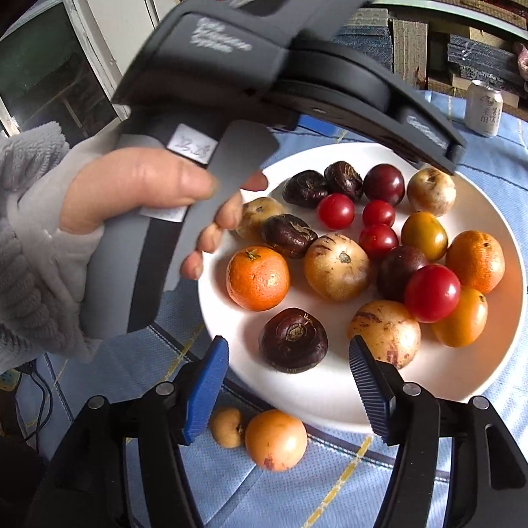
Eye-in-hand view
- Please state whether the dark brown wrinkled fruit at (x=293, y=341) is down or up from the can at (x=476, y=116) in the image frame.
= down
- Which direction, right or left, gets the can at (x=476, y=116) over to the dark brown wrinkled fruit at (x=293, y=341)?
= left
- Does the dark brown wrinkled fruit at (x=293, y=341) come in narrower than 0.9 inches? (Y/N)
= N
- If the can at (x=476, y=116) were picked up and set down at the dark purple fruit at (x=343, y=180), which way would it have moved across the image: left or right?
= left
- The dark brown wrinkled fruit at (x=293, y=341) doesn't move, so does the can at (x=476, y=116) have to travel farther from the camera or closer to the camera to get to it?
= closer
